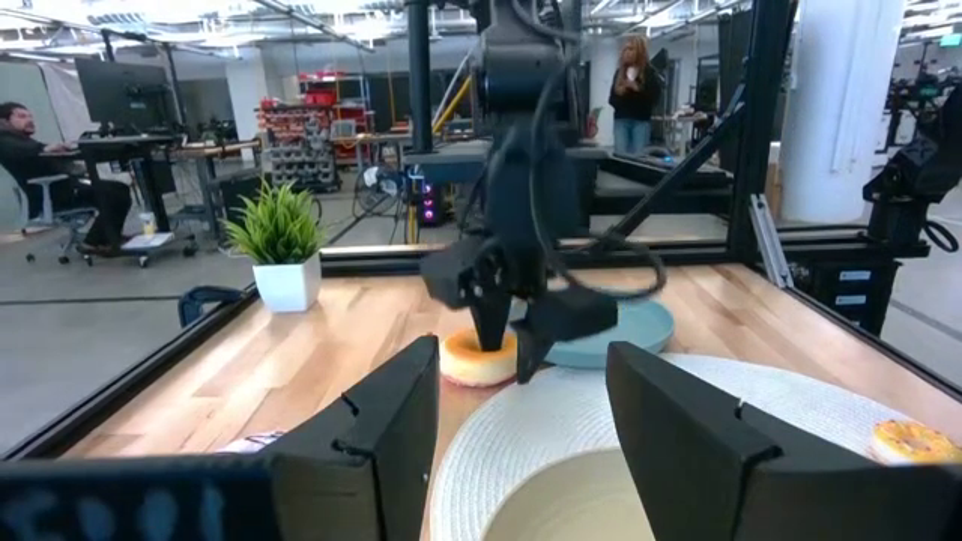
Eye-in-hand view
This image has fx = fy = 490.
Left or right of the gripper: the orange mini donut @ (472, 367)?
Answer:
left
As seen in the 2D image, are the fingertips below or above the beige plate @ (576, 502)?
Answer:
above
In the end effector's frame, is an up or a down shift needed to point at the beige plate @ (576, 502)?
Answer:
down
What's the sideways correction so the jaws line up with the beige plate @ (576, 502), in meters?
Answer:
0.043 m to the right
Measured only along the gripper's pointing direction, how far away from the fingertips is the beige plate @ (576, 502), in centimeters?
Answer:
12.5 cm
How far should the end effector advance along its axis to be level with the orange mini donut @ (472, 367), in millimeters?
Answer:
286 mm
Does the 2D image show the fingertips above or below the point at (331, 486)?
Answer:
above
